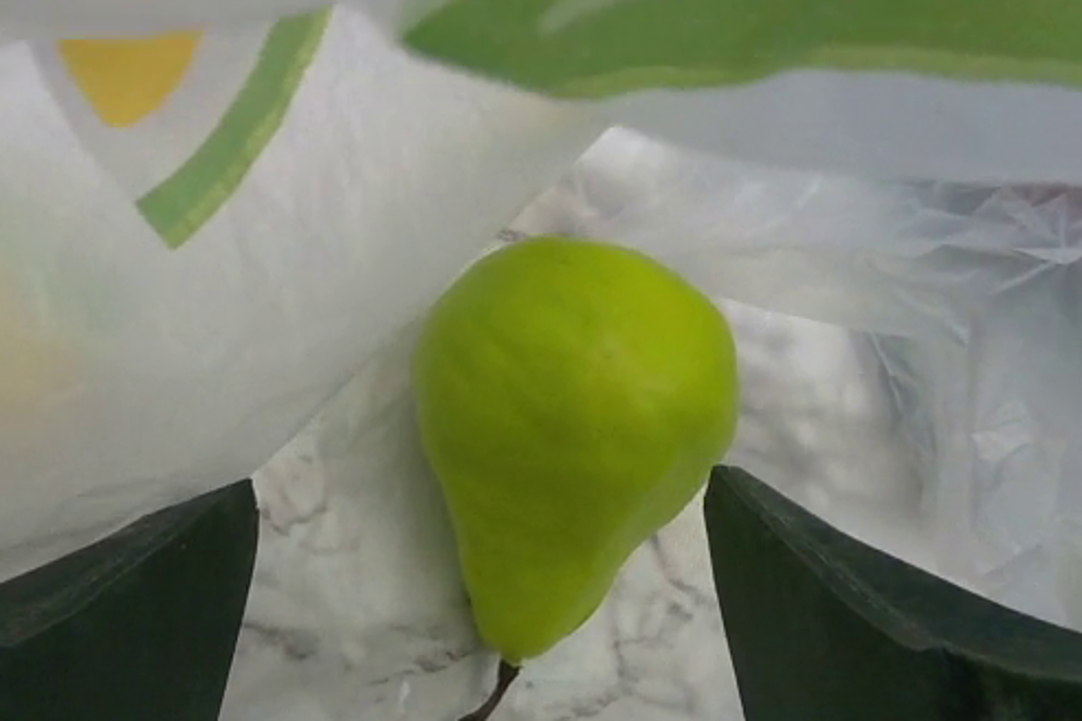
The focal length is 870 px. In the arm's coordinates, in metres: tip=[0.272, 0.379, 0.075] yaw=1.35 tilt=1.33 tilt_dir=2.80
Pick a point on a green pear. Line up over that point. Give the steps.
Green pear: pixel (575, 429)
Spot straight below the gripper: (378, 565)
Offset right in the picture ≈ 0.023 m
Offset up in the picture ≈ 0.017 m
Picture right, in the arm's axes = (cos(yaw), sin(yaw)) = (cos(1.35), sin(1.35)) = (0.219, 0.976)
Picture up, in the arm's axes = (-sin(yaw), cos(yaw)) = (-0.976, 0.219)
Move = offset right · picture right + offset up · picture up = 0.023 · (0.219, 0.976) + 0.017 · (-0.976, 0.219) = (-0.012, 0.026) m
Target = tip + move = (0.272, 0.379) + (-0.012, 0.026) = (0.260, 0.405) m
Length of the move = √((-0.012)² + 0.026²) = 0.029 m
Already lined up (within 0.02 m)? 0.029 ≥ 0.02, so no
